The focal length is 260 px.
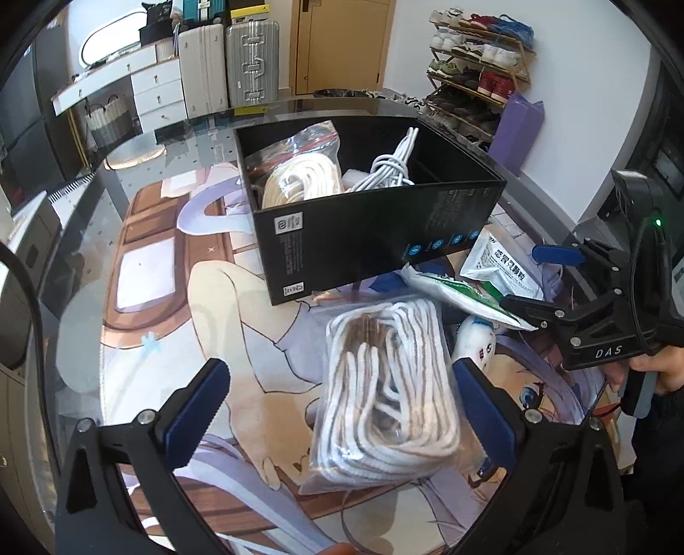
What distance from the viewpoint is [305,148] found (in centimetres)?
17.4

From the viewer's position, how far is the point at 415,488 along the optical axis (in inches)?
4.03

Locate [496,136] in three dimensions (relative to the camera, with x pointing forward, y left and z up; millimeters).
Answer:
(1084, -846, 804)

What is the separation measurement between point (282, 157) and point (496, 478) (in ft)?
0.854

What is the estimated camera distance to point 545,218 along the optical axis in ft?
0.932

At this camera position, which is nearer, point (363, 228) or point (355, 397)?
point (355, 397)

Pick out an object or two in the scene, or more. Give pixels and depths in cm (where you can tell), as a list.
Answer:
- bagged white rope [387,397]
- black box [376,238]: 14.9 cm

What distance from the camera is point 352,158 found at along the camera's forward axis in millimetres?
223

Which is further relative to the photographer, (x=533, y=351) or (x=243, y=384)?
(x=533, y=351)

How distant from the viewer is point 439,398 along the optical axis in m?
0.097

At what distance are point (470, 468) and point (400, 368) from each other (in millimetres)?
83

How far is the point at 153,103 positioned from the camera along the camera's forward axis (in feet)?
3.470

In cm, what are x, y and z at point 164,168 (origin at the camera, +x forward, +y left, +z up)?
(27.1, 23.8, 15.7)

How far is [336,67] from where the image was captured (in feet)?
5.807

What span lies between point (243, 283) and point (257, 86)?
1.799 m

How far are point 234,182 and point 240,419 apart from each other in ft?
0.723

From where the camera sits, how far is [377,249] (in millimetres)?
159

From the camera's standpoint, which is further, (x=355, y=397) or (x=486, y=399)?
(x=355, y=397)
